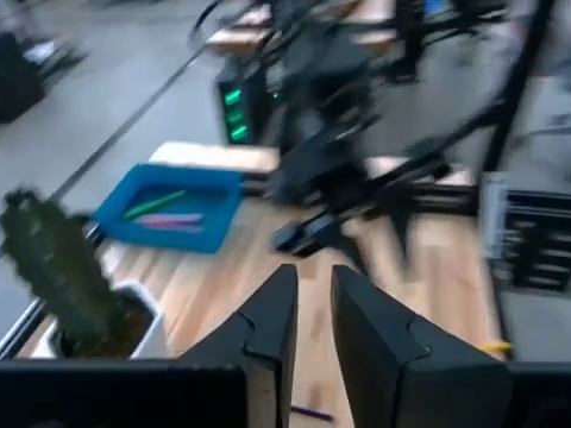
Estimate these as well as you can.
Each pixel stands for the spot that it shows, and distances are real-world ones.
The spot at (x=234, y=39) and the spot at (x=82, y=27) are 452.5 cm apart.
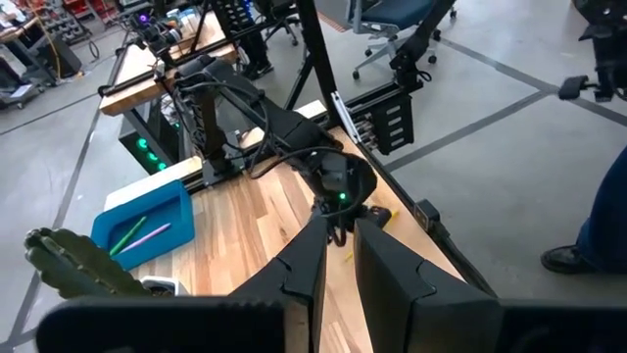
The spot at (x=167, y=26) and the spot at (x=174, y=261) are 132.3 cm apart.
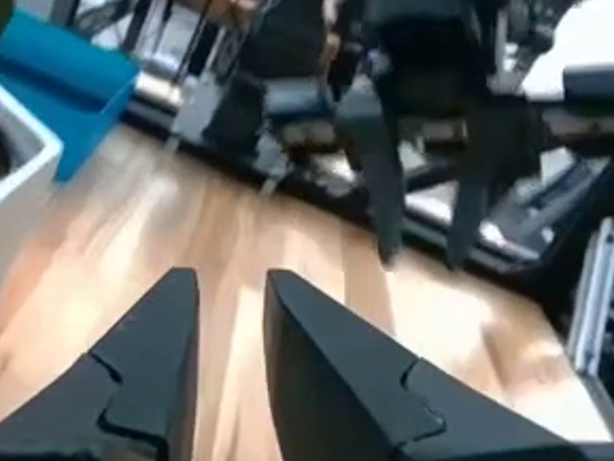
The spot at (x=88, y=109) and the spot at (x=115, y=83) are 3.9 cm apart.
